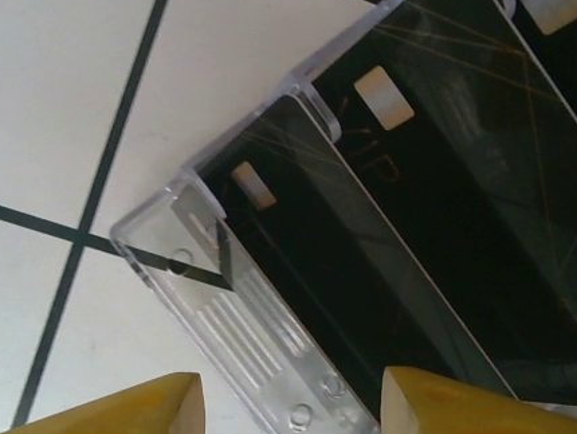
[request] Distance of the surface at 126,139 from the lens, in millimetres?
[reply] Maybe 158 mm.
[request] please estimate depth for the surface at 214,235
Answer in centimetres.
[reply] The surface at 214,235 sits about 16.3 cm away.
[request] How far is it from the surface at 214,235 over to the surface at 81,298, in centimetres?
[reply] I get 4.4 cm.
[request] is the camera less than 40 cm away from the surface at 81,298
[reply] yep
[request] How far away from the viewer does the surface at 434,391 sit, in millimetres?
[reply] 81 mm, roughly.
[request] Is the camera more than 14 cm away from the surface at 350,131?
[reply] nope
